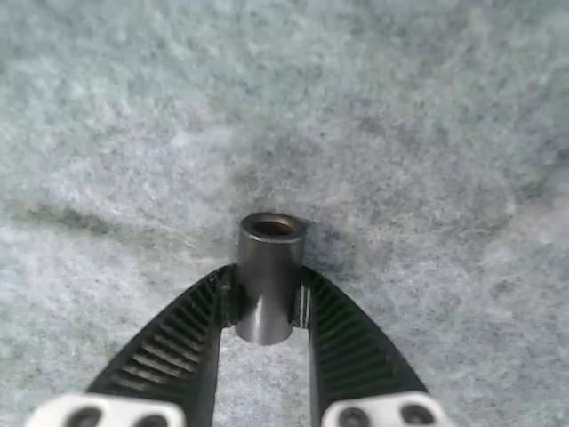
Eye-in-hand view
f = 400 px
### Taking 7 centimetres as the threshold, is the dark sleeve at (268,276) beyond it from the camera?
Yep.

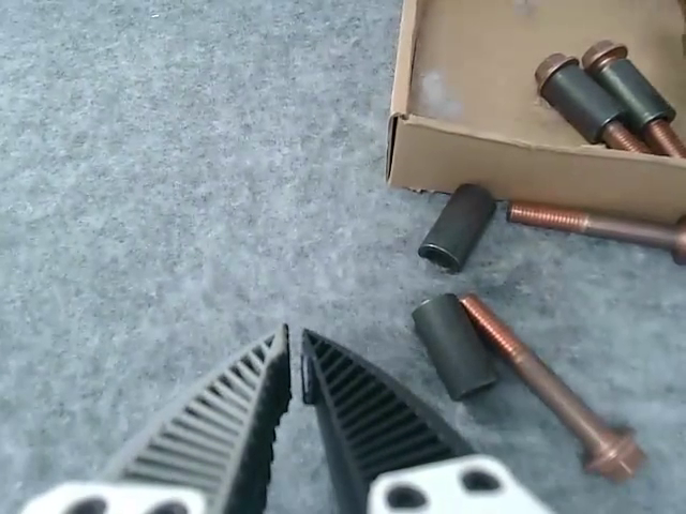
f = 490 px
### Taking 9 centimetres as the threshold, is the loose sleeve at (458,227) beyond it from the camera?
Yep.

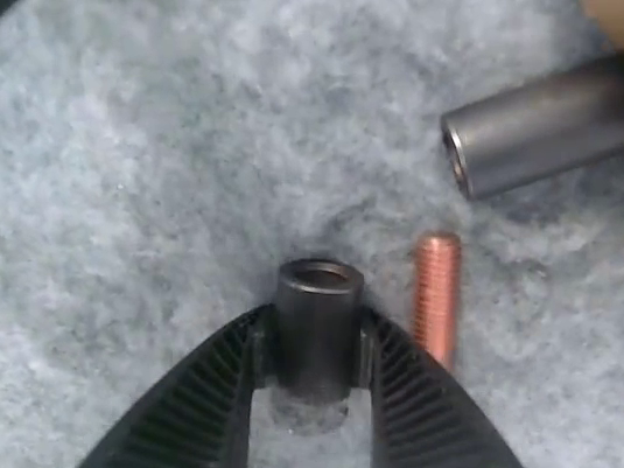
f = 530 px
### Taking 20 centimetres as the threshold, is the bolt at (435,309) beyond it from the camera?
Nope.

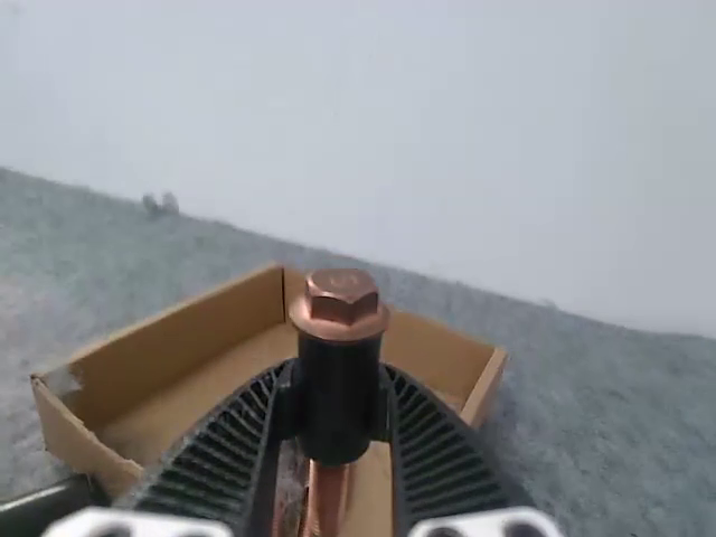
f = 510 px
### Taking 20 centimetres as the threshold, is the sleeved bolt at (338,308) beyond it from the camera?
Nope.

